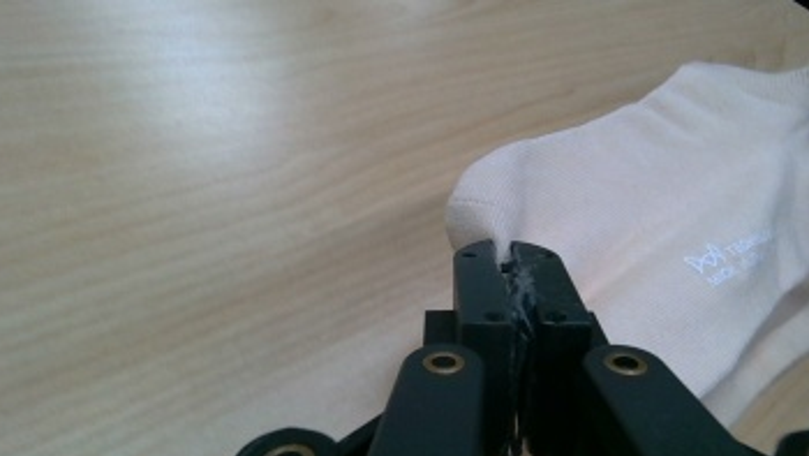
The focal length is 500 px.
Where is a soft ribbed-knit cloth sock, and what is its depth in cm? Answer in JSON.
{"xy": [689, 202], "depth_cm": 14.0}
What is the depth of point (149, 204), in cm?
16.1
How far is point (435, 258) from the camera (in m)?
0.176
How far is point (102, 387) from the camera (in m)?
0.126
